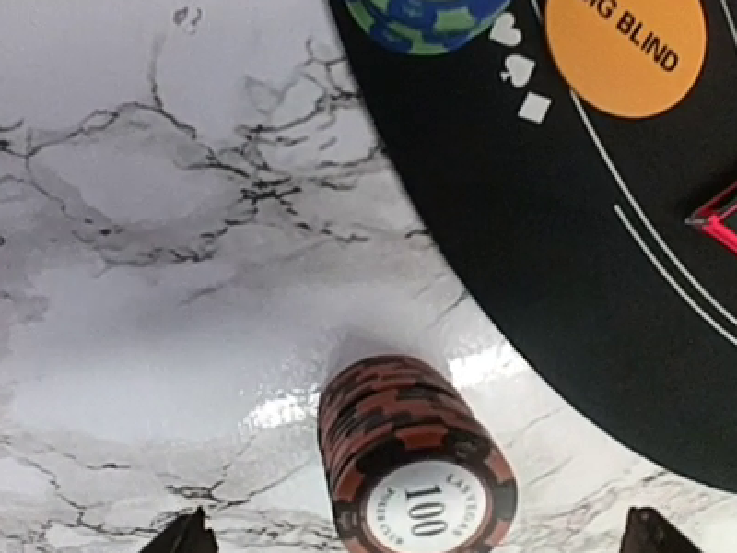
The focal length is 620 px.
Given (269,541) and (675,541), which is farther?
(269,541)

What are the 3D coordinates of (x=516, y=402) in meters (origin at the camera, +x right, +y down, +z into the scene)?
(0.042, 0.037, 0.174)

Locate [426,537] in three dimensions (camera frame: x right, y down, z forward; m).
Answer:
(0.012, 0.057, 0.128)

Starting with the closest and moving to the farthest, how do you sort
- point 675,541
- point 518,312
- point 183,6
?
point 675,541 → point 183,6 → point 518,312

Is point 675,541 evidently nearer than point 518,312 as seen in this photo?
Yes

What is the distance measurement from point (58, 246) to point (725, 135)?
0.626ft

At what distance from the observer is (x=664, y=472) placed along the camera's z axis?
0.184 meters

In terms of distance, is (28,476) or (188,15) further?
(28,476)

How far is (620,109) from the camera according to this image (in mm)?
149

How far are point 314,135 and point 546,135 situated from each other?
60mm

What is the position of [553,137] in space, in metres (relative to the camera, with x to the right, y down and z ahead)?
(0.048, -0.036, 0.154)

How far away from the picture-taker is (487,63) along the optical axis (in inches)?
5.84

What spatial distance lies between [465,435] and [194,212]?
0.087 metres

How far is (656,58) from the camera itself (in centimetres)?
14.6

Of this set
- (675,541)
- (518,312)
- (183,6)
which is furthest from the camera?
(518,312)

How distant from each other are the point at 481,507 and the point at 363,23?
115 millimetres

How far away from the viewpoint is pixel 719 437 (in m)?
0.180

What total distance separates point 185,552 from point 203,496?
96mm

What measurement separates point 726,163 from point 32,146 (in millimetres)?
196

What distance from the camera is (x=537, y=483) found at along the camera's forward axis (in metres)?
0.181

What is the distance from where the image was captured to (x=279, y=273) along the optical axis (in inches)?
6.34

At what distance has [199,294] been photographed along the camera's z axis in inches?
6.35

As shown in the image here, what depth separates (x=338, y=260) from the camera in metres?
0.161
